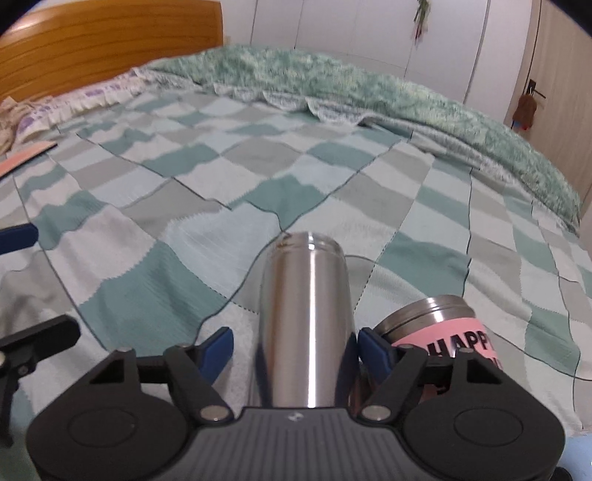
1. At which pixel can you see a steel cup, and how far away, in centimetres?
<305, 318>, 12.7 cm
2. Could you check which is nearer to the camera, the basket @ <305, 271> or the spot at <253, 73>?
Can't see any basket.
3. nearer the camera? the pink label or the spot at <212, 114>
pink label
